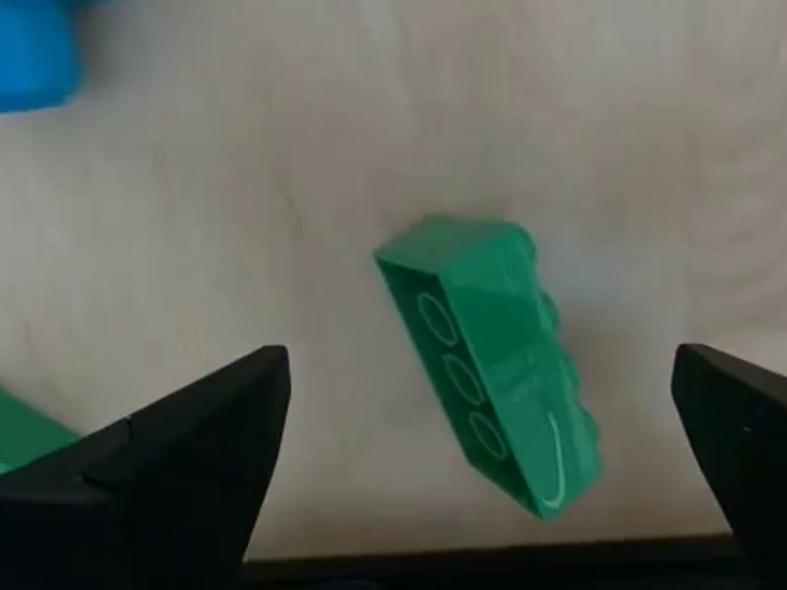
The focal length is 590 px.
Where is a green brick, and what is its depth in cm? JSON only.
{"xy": [493, 359], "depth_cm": 11.8}
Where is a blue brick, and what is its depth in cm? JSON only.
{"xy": [8, 9], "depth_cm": 10.3}
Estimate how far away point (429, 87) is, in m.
0.129
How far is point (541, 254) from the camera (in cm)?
14.2
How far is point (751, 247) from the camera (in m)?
0.138
